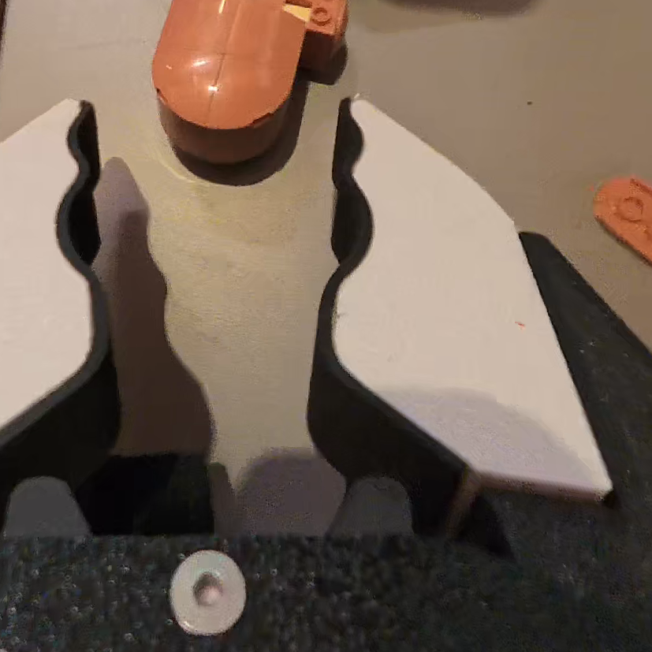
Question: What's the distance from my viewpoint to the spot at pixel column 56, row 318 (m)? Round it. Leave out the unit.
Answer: 0.07

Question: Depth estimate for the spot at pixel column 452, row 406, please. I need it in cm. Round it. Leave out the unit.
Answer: 8

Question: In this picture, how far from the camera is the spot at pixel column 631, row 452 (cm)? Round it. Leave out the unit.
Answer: 7

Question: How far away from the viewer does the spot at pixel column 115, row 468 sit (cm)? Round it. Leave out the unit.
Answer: 15

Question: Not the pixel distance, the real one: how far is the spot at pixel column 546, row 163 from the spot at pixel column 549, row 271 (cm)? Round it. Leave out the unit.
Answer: 9

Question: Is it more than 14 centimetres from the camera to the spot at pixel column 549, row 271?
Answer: No

